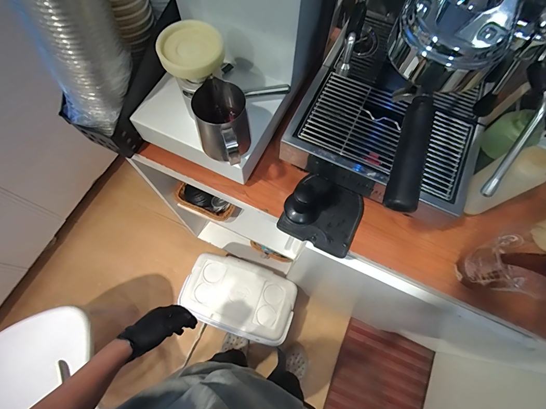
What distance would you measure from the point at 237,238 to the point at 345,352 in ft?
2.241

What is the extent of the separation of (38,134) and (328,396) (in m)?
1.519

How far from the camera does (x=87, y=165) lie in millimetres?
1331

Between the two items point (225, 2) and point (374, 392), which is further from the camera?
point (374, 392)

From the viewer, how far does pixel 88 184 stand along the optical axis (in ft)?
4.517

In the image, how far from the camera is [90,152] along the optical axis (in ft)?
4.290

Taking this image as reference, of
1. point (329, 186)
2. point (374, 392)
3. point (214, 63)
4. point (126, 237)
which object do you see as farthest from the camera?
point (126, 237)

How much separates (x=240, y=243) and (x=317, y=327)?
1.676 ft

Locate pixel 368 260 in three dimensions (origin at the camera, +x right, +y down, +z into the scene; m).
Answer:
(0.162, 0.095, 0.491)

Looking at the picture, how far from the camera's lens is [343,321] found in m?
1.302

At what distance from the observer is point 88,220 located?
1427 mm

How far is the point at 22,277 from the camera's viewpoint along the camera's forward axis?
1243mm

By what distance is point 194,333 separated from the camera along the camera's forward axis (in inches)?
49.56

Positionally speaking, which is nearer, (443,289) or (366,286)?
(443,289)

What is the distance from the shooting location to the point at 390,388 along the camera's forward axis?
125.0 centimetres

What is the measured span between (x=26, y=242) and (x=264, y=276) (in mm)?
1007

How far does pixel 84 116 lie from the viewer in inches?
17.79

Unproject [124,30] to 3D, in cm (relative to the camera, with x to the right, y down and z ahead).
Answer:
(-21.4, -25.1, 41.9)

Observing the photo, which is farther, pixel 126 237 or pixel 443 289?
pixel 126 237

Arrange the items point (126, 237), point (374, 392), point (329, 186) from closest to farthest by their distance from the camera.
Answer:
point (329, 186)
point (374, 392)
point (126, 237)

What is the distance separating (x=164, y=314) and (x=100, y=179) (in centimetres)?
116.5

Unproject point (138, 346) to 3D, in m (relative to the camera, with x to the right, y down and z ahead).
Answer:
(-0.233, 0.248, 0.505)

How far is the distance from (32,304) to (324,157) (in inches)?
59.37
